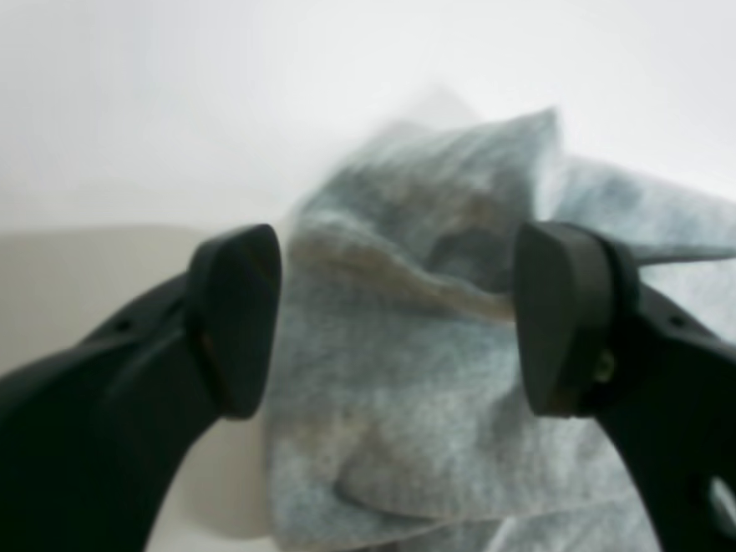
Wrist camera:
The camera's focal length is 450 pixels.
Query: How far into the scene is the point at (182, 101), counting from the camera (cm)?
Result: 12.5 cm.
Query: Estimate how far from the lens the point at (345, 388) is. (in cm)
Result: 11.9 cm.
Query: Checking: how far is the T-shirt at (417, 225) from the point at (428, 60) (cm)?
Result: 5.3 cm.
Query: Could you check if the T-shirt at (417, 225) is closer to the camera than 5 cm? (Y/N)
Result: N.
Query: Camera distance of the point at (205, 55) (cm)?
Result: 12.5 cm.
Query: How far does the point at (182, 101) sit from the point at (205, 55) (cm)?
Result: 1.4 cm.
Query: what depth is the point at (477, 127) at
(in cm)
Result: 13.1 cm.
